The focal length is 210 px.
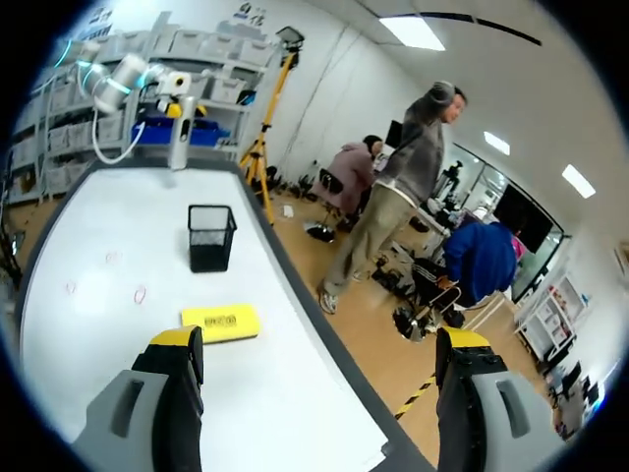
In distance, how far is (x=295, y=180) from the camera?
117.31 inches

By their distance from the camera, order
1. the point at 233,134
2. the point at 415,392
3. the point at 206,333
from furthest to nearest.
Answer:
the point at 233,134, the point at 415,392, the point at 206,333

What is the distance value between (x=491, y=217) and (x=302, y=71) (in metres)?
3.018

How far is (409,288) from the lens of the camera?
1854mm

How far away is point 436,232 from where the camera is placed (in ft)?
4.989

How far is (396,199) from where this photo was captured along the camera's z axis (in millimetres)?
1094

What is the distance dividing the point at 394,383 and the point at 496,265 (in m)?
0.979

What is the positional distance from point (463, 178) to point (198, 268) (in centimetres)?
600.2

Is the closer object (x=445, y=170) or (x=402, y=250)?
(x=402, y=250)

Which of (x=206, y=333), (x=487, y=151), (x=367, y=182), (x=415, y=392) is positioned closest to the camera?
(x=206, y=333)

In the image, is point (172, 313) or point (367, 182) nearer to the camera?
point (172, 313)

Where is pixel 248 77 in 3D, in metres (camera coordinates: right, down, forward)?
(-0.776, -1.775, 1.628)

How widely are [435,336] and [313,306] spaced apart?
1.763 m

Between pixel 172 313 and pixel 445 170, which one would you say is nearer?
pixel 172 313

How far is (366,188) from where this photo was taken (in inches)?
73.36

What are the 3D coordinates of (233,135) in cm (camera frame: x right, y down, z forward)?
(-92.0, -112.7, 187.0)

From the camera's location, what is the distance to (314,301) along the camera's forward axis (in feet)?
1.252

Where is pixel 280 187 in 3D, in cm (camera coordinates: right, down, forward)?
(-52.9, -72.5, 271.1)

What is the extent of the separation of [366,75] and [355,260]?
9.242 feet

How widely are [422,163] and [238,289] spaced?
1130mm

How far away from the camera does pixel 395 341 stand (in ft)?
4.470

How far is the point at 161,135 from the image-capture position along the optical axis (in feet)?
3.750

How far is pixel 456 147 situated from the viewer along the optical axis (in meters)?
4.382
